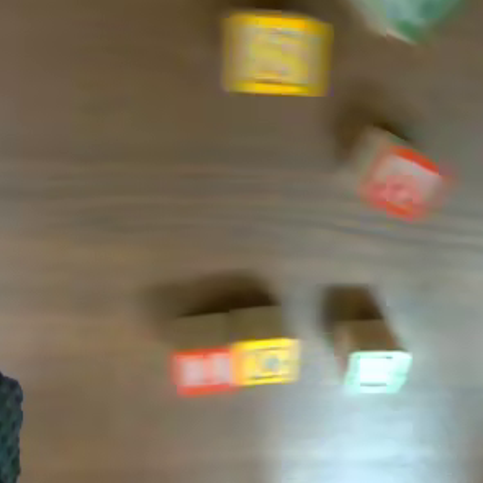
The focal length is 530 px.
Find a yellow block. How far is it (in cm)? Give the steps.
Position in the image: (269, 356)
Endpoints: (235, 364), (299, 359)
Apparent size = sqrt((299 - 235)^2 + (364 - 359)^2) = 64 px
Physical size ≈ 3.5 cm
Depth = focal length * physical size / apparent size = 530 * 3.5 / 64 = 29.0 cm
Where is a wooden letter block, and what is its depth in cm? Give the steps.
Position in the image: (374, 357)
Endpoints: (338, 356), (410, 356)
Apparent size = 410 - 338 = 72 px
Physical size ≈ 4.0 cm
Depth = focal length * physical size / apparent size = 530 * 4.0 / 72 = 29.4 cm
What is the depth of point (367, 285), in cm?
31.3
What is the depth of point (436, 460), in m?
0.394
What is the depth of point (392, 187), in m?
0.252
